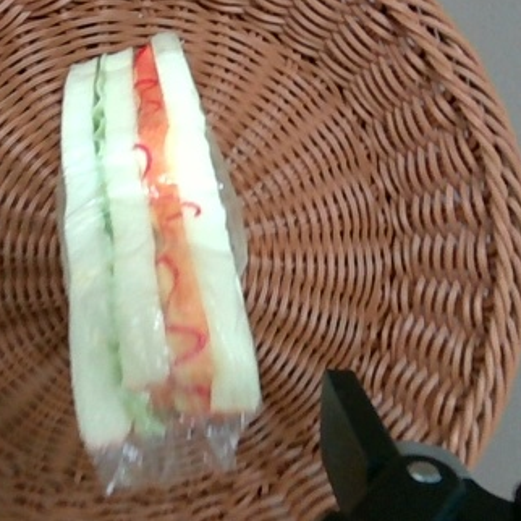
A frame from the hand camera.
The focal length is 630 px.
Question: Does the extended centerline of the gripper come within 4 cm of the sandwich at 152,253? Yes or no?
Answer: Yes.

